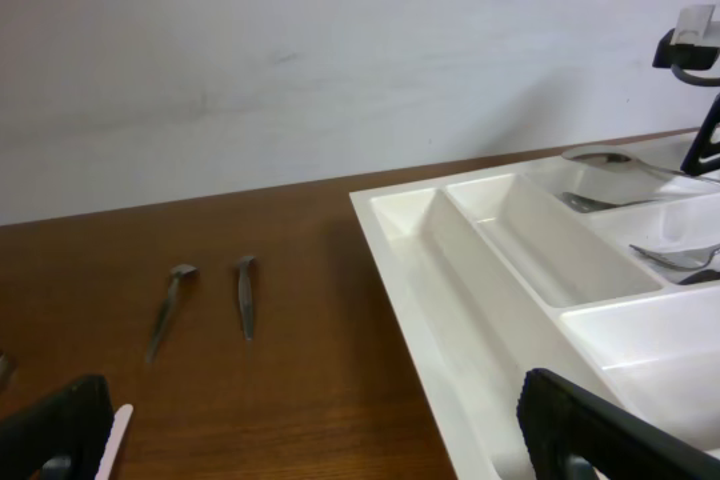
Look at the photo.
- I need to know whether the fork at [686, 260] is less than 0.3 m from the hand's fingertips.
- no
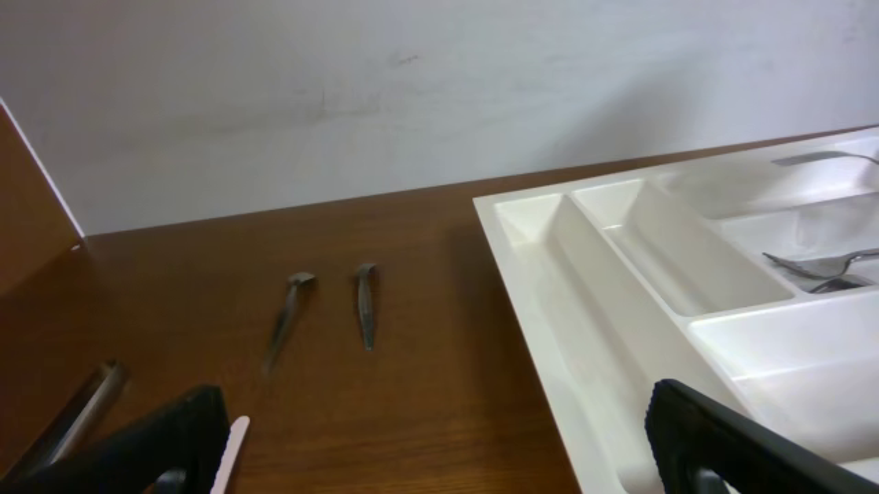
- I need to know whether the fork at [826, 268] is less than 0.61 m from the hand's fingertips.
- yes
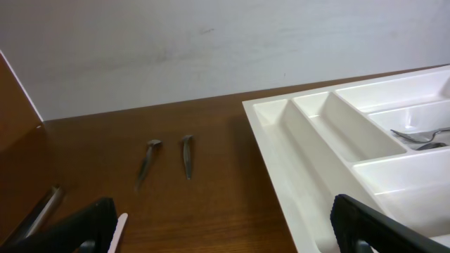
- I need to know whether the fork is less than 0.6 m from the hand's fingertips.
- yes
